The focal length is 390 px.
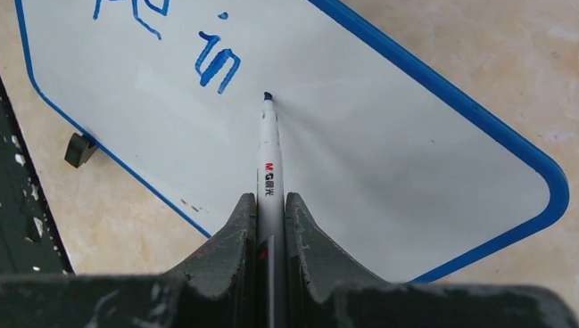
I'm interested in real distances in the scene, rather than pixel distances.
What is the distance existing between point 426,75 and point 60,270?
33.5cm

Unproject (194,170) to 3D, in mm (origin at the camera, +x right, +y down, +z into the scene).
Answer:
(-63, 4, 256)

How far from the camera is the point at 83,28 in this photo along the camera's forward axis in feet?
0.742

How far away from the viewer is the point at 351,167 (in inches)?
7.29

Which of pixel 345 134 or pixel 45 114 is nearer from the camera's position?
pixel 345 134

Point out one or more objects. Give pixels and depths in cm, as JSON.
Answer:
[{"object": "whiteboard", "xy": [406, 163], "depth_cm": 16.8}, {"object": "marker", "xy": [269, 145], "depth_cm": 15.2}]

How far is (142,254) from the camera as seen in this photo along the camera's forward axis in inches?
12.84

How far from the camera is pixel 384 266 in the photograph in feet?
0.708

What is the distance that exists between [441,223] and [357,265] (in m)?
0.112

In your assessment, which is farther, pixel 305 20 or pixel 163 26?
pixel 163 26

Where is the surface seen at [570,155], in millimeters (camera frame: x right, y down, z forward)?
(224, -7, 306)

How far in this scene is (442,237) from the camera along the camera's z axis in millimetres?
183

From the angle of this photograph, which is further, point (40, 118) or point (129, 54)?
point (40, 118)

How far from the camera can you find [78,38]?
0.768 ft

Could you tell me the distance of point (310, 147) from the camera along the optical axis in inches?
7.50

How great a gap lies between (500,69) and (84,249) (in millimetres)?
378

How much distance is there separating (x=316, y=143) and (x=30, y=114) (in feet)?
0.933

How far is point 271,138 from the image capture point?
15.5 centimetres
